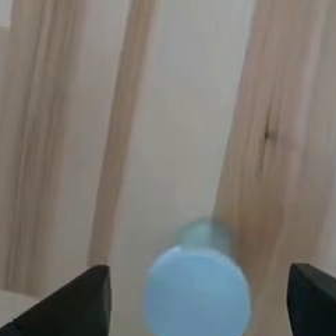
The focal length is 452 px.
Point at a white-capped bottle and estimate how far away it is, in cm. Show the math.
Position in the image: (197, 301)
Opposite edges: (145, 312), (243, 273)
Size in pixels = sqrt((243 - 145)**2 + (312 - 273)**2) = 105 px
True size ~ 2.5 cm
Depth = focal length * true size / size in pixels = 452 * 2.5 / 105 = 10.8 cm
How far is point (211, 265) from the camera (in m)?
0.11
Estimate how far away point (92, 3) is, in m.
0.16
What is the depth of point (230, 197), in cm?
16.2
